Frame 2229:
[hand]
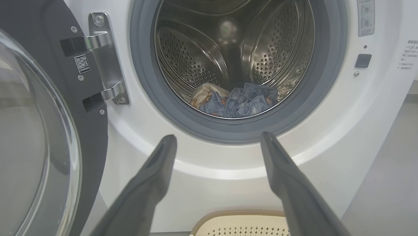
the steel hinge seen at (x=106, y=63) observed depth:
29.5 cm.
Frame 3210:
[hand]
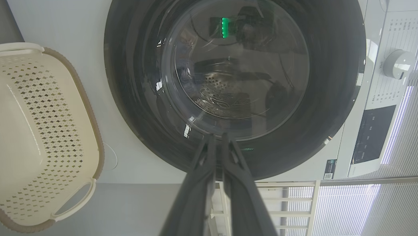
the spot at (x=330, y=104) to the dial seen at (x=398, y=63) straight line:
18.7 cm.
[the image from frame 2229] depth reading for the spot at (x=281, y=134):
37.3 cm.
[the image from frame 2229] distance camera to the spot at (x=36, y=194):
21.6 cm.
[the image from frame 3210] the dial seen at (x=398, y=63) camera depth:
36.8 cm.
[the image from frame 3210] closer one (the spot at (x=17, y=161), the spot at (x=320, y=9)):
The spot at (x=320, y=9).
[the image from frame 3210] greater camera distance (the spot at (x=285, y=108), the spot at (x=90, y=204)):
The spot at (x=90, y=204).
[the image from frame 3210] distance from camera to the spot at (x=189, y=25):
37.1 cm.
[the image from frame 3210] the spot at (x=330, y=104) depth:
36.4 cm.
